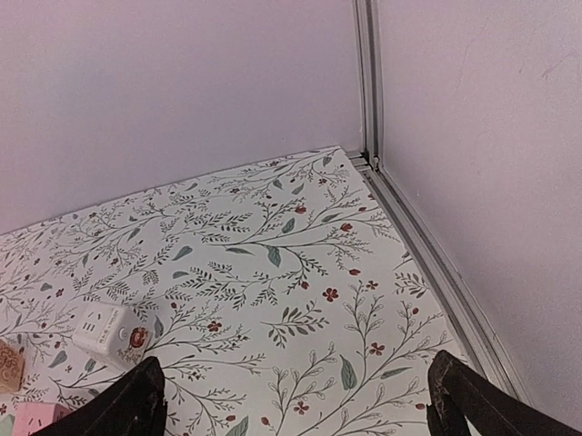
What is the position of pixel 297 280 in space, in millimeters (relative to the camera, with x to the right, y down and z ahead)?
(6, 71, 340)

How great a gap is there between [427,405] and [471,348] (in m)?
0.075

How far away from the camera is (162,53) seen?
0.412 metres

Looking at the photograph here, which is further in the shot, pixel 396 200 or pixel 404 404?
pixel 396 200

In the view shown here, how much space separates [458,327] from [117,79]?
23.03 inches

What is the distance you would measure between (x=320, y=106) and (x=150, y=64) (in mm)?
296

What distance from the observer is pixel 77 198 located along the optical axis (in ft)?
1.756

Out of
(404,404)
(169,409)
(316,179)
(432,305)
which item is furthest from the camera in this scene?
(316,179)

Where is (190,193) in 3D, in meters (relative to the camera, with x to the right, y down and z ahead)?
(-0.176, -0.040, 0.516)

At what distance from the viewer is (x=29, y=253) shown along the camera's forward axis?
0.458 metres

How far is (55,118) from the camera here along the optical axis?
0.430 m

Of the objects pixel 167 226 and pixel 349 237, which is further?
pixel 167 226

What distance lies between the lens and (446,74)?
0.279m

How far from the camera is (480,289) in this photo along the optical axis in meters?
0.295

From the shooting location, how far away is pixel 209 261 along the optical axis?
0.382 m

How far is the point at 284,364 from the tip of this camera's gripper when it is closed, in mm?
191

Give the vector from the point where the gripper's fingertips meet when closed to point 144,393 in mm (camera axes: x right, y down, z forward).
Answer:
(-47, 3, -15)

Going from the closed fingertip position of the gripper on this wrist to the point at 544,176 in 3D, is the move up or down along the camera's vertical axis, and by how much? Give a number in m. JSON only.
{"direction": "up", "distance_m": 0.083}

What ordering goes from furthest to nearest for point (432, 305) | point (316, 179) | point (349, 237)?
1. point (316, 179)
2. point (349, 237)
3. point (432, 305)

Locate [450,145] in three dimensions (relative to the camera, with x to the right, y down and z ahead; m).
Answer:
(0.180, -0.080, 0.315)

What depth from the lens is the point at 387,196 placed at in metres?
0.458

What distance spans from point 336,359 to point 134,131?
477 millimetres

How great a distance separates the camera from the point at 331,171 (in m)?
0.500

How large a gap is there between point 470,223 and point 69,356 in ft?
1.638

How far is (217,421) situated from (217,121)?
1.456 ft

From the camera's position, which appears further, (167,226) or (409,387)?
(167,226)

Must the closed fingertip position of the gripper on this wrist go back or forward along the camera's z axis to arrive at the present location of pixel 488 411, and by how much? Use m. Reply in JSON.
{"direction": "back", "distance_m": 0.038}
